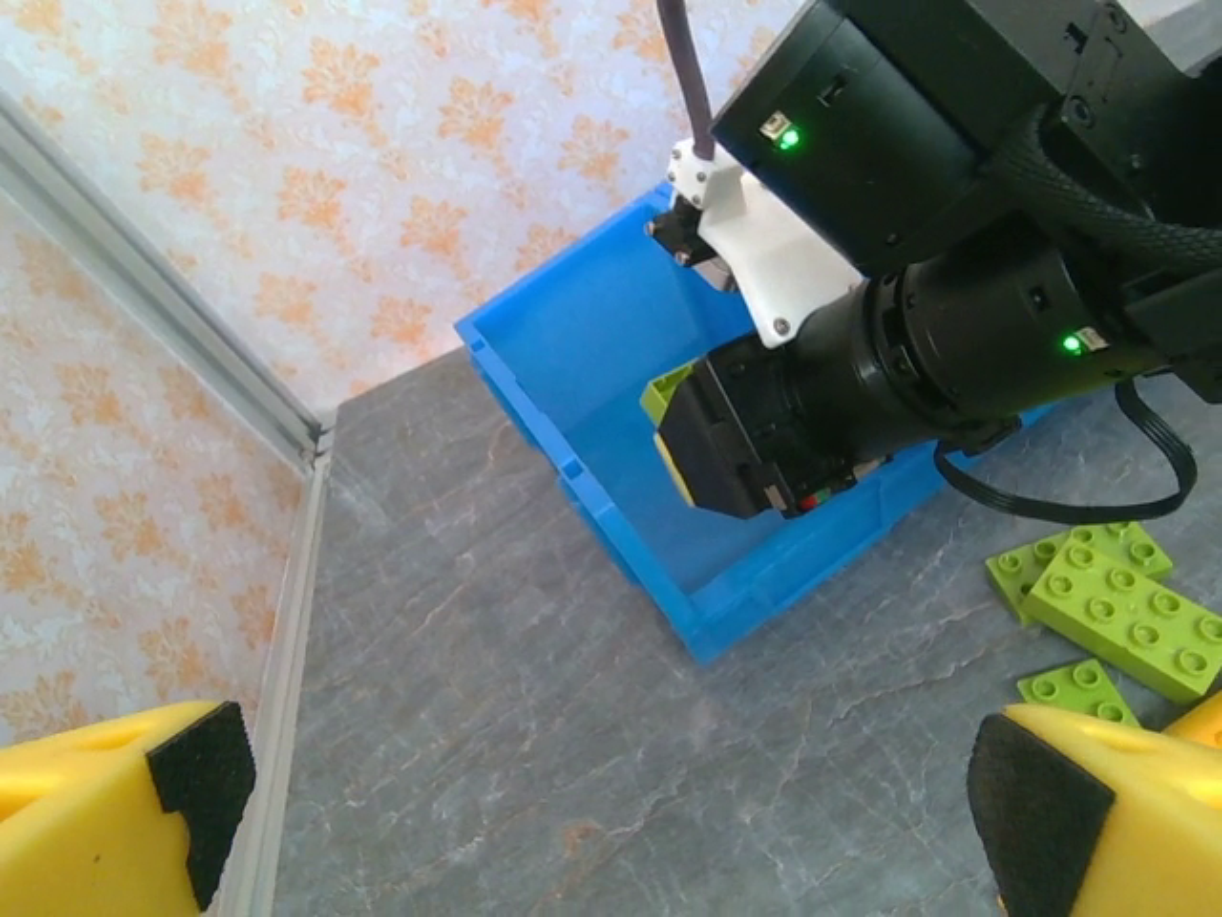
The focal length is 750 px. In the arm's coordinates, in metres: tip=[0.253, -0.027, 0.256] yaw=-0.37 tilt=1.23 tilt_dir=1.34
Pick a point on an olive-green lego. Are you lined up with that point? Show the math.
Olive-green lego: pixel (1142, 629)
Spot straight below the gripper: below the image
Offset right in the image ≈ 0.130 m
Offset up in the image ≈ 0.110 m
Image right, in the arm's axes = (cos(yaw), sin(yaw)) = (cos(-0.37), sin(-0.37)) = (0.932, -0.362)
Image up, in the arm's axes = (-sin(yaw), cos(yaw)) = (0.362, 0.932)
Move = offset right × image right + offset up × image up = 0.130 × (0.932, -0.362) + 0.110 × (0.362, 0.932) = (0.161, 0.055) m
New position = tip + move = (0.253, -0.027) + (0.161, 0.055) = (0.414, 0.028) m
Length of the move = √(0.161² + 0.055²) = 0.170 m
Lined up (within 0.02 m)? 0.170 ≥ 0.02, so no
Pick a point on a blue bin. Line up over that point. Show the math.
Blue bin: pixel (569, 344)
Spot straight below the gripper: below the image
Offset right in the image ≈ -0.103 m
Offset up in the image ≈ 0.352 m
Image right, in the arm's axes = (cos(yaw), sin(yaw)) = (cos(-0.37), sin(-0.37)) = (0.932, -0.362)
Image up, in the arm's axes = (-sin(yaw), cos(yaw)) = (0.362, 0.932)
Move = offset right × image right + offset up × image up = -0.103 × (0.932, -0.362) + 0.352 × (0.362, 0.932) = (0.031, 0.365) m
New position = tip + move = (0.253, -0.027) + (0.031, 0.365) = (0.284, 0.338) m
Length of the move = √(0.031² + 0.365²) = 0.366 m
Lined up already (within 0.02 m)? 0.366 ≥ 0.02, so no
